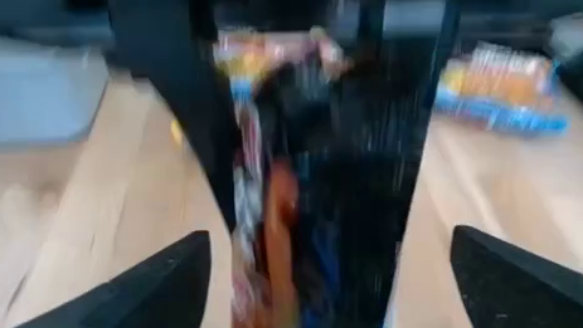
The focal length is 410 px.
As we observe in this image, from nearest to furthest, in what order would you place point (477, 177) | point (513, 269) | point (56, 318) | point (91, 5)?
point (56, 318) → point (513, 269) → point (91, 5) → point (477, 177)

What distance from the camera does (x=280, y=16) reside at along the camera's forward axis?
0.438 ft

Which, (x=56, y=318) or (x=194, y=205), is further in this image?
(x=194, y=205)

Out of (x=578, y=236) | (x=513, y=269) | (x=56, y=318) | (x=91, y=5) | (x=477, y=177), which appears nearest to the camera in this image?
(x=56, y=318)

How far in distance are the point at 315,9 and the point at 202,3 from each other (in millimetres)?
34

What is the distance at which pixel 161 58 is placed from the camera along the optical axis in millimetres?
117

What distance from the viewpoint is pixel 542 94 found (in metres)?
0.374

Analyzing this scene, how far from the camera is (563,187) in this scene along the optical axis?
335 mm

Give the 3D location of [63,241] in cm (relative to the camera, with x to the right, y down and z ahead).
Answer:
(-15.9, 5.5, 28.2)

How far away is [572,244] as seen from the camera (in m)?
0.294

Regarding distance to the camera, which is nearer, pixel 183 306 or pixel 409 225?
pixel 183 306

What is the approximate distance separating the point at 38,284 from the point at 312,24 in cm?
24.2

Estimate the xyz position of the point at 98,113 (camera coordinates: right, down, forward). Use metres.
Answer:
(-0.182, -0.047, 0.388)

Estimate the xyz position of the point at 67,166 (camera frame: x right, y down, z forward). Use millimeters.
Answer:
(-185, 2, 337)

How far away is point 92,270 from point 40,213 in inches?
2.88

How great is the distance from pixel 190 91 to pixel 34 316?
0.679 ft

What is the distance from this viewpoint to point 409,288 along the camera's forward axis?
26.4 centimetres

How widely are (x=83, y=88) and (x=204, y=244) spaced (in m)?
0.309

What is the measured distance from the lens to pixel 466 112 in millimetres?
386

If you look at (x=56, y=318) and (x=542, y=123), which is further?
(x=542, y=123)

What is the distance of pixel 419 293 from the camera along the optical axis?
26.2 cm

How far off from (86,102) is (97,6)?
27.5cm

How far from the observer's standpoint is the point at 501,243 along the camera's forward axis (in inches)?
3.83
